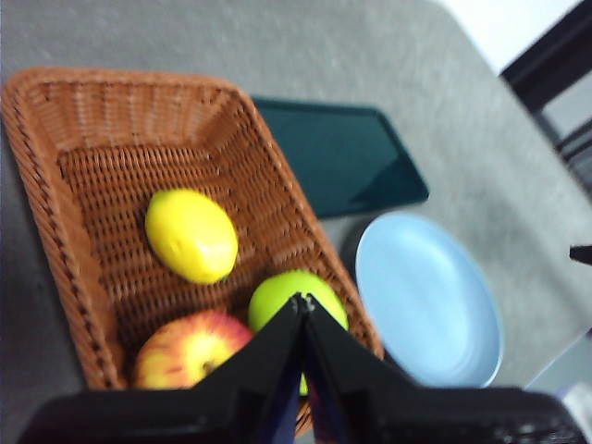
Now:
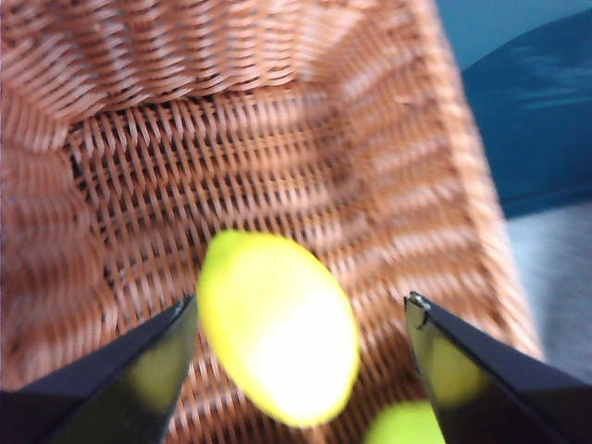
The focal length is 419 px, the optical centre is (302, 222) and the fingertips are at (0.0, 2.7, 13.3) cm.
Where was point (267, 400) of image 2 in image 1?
[194, 256]
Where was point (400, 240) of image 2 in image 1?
[257, 215]
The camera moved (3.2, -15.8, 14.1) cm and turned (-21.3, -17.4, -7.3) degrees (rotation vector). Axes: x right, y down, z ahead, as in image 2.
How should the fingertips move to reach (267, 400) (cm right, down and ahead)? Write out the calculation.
Same point in image 1: (194, 256)
Lens distortion: small
Corrected for the turn = (194, 256) rotated by (21.3, 17.4, 7.3) degrees = (330, 91)
Shift in y = 91 − 400 = -309 px
Pixels from centre = 91 − 222 = -131 px
Depth = (focal length × move down − pixels from centre × move ahead) / shift = (419 × (-15.8) − (-131) × 14.1) / (-309) = (-6620.2 − (-1847.1)) / (-309) = -4773.1 / (-309) = 15.4 cm
Right of the camera = (x − centre x) × depth / focal length = (267 − 302) × 15.4 / 419 = -1.3 cm
Down from the camera = (y − centre y) × depth / focal length = (400 − 222) × 15.4 / 419 = 6.5 cm
From the fingertips = (right, down, depth) − fingertips = (-1.3, 6.5, 15.4) − (0.0, 2.7, 13.3) = (-1.3, 3.8, 2.1) cm
Between the fingers? no
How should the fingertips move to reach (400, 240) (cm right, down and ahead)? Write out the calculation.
Same point in image 1: (257, 215)
Lens distortion: small
Corrected for the turn = (257, 215) rotated by (21.3, 17.4, 7.3) degrees = (401, 51)
Shift in y = 51 − 240 = -189 px
Pixels from centre = 51 − 222 = -171 px
Depth = (focal length × move down − pixels from centre × move ahead) / shift = (419 × (-15.8) − (-171) × 14.1) / (-189) = (-6620.2 − (-2411.1)) / (-189) = -4209.1 / (-189) = 22.3 cm
Right of the camera = (x − centre x) × depth / focal length = (400 − 302) × 22.3 / 419 = 5.2 cm
Down from the camera = (y − centre y) × depth / focal length = (240 − 222) × 22.3 / 419 = 1.0 cm
From the fingertips = (right, down, depth) − fingertips = (5.2, 1.0, 22.3) − (0.0, 2.7, 13.3) = (5.2, -1.7, 9.0) cm
Between the fingers? no
